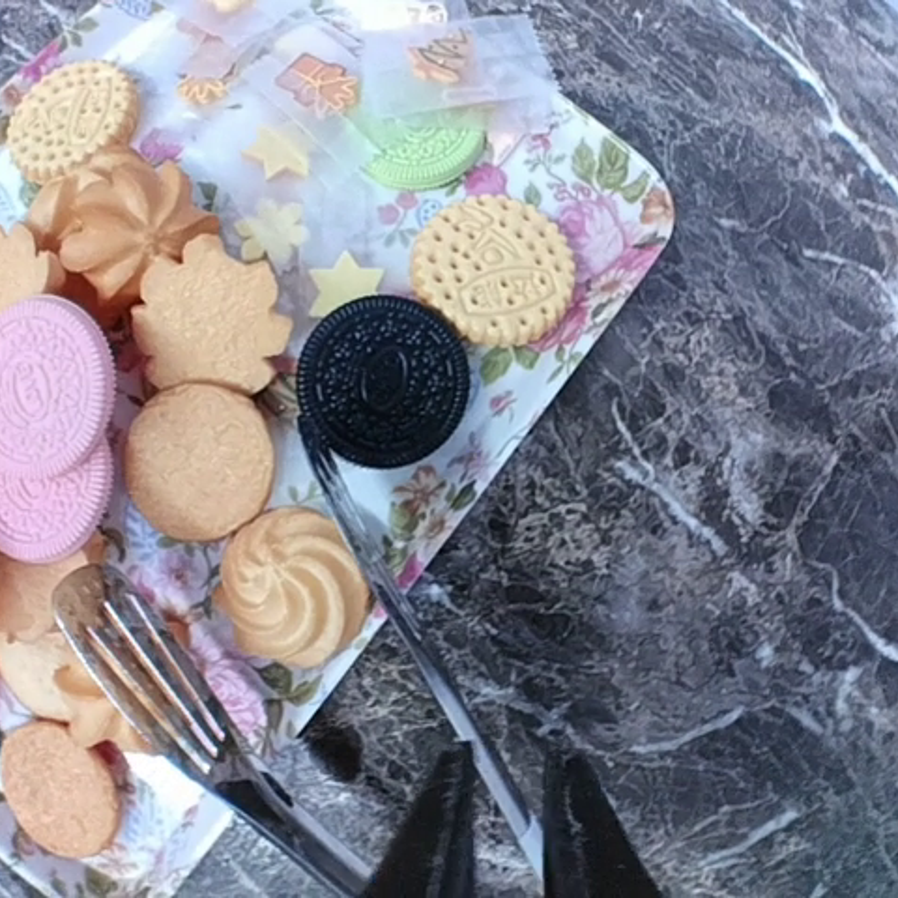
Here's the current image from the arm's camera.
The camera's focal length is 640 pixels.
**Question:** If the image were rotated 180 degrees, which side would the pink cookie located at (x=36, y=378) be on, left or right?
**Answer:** right

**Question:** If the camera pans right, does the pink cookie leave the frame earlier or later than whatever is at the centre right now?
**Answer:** earlier

